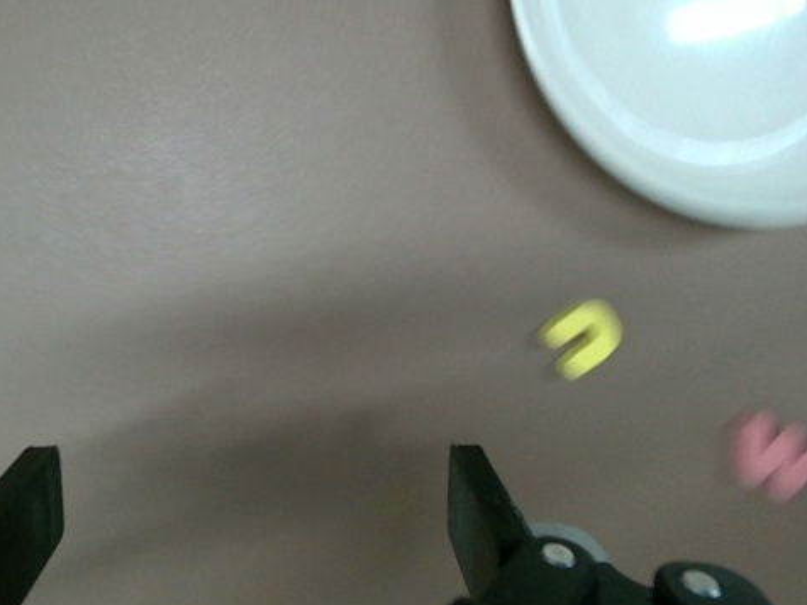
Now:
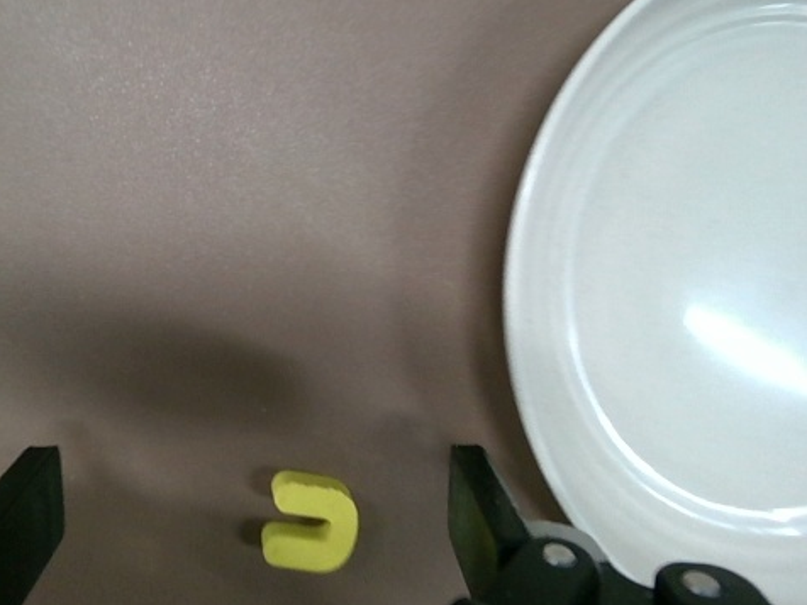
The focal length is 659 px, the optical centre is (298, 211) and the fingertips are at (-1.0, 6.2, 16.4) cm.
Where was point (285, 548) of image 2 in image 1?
[576, 362]
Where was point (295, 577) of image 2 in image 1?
[591, 374]
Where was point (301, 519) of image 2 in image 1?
[574, 340]
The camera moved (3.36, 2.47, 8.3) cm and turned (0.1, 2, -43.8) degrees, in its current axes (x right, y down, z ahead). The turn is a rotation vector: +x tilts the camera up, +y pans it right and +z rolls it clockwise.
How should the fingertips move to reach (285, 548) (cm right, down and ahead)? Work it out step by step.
Match in image 1: (576, 362)
Lens distortion: small
Corrected for the turn = (576, 362) rotated by (-0.1, -2, 43.8) degrees = (372, 502)
Parallax in x = 372 - 285 = 87 px
Pixels from centre = 372 - 298 = 74 px
Depth = (focal length × move right - pixels from centre × move ahead) / parallax = (659 × 3.36 - 74 × 8.3) / 87 = (2214.24 - 614.2) / 87 = 1600.04 / 87 = 18.4 cm
Right of the camera = (x - centre x) × depth / focal length = (285 - 298) × 18.4 / 659 = -0.4 cm
Down from the camera = (y - centre y) × depth / focal length = (548 - 211) × 18.4 / 659 = 9.4 cm
Offset = (right, down, depth) - fingertips = (-0.4, 9.4, 18.4) - (-1.0, 6.2, 16.4) = (0.6, 3.2, 2.0) cm
Between the fingers? no
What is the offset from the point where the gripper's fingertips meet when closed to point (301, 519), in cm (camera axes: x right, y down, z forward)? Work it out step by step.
Match in image 1: (574, 340)
Lens distortion: small
Corrected for the turn = (574, 340) rotated by (-0.1, -2, 43.8) degrees = (386, 485)
Parallax in x = 386 - 301 = 85 px
Pixels from centre = 386 - 298 = 88 px
Depth = (focal length × move right - pixels from centre × move ahead) / parallax = (659 × 3.36 - 88 × 8.3) / 85 = (2214.24 - 730.4) / 85 = 1483.84 / 85 = 17.5 cm
Right of the camera = (x - centre x) × depth / focal length = (301 - 298) × 17.5 / 659 = 0.1 cm
Down from the camera = (y - centre y) × depth / focal length = (519 - 211) × 17.5 / 659 = 8.2 cm
Offset = (right, down, depth) - fingertips = (0.1, 8.2, 17.5) - (-1.0, 6.2, 16.4) = (1.1, 2.0, 1.1) cm
Between the fingers? no
